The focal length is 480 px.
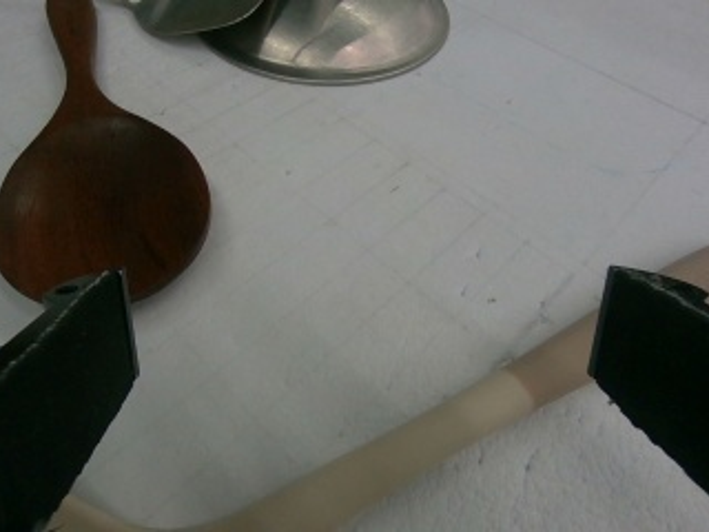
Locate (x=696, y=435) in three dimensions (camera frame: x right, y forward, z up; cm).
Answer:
(5.0, 7.5, -2.5)

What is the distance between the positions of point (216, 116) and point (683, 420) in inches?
7.88

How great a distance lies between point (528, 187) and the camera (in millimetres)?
208

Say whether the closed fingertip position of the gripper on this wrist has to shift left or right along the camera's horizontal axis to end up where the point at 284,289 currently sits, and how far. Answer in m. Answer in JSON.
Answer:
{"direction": "left", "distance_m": 0.023}

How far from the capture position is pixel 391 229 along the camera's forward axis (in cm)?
18.7

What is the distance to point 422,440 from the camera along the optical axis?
125 mm

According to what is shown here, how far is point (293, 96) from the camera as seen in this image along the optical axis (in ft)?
0.748

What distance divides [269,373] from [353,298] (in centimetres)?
3.9

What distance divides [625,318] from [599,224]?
12.5cm

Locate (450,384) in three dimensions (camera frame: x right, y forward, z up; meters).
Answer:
(0.030, 0.153, -0.037)

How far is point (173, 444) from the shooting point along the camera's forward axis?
0.132 metres

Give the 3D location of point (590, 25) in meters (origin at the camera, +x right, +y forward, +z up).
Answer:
(0.137, 0.293, 0.141)

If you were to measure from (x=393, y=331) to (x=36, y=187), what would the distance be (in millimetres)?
138

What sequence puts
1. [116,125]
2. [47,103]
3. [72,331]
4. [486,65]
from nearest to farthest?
[72,331]
[116,125]
[47,103]
[486,65]

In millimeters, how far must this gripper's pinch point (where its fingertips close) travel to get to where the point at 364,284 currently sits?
58

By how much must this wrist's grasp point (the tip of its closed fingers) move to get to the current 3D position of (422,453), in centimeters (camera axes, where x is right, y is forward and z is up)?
(1.8, 1.1, -4.1)

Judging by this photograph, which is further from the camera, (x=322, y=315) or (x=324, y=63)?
(x=324, y=63)

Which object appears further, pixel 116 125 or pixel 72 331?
pixel 116 125

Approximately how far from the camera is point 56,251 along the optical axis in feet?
0.495

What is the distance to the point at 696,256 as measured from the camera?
17.7 cm

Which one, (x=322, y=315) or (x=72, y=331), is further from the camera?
(x=322, y=315)

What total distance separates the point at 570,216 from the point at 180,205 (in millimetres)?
152

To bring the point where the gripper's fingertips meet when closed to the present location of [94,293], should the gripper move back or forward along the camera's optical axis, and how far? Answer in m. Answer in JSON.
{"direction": "back", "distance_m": 0.040}

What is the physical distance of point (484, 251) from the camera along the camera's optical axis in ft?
0.608

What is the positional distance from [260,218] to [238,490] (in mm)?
97

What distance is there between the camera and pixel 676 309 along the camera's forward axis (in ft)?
0.253

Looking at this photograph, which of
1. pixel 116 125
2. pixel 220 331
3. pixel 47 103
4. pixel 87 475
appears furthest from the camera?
pixel 47 103
